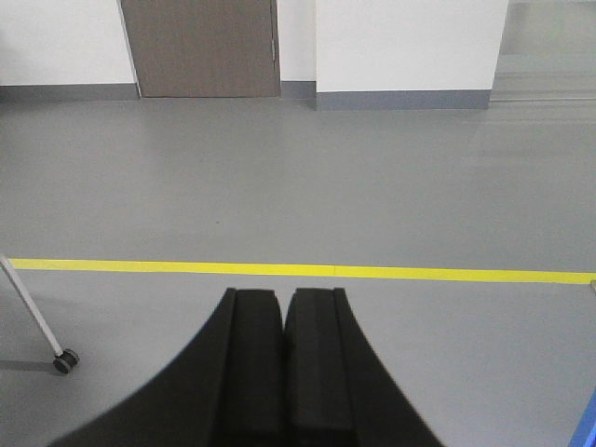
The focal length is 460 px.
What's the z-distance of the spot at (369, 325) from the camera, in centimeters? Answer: About 127.4 cm.
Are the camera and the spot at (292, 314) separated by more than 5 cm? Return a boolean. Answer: True
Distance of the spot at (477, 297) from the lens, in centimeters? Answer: About 134.1 cm.
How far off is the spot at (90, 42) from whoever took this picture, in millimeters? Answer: About 2903 mm.
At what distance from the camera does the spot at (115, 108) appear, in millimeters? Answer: About 2940 mm.
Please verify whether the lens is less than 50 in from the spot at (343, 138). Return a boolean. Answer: False
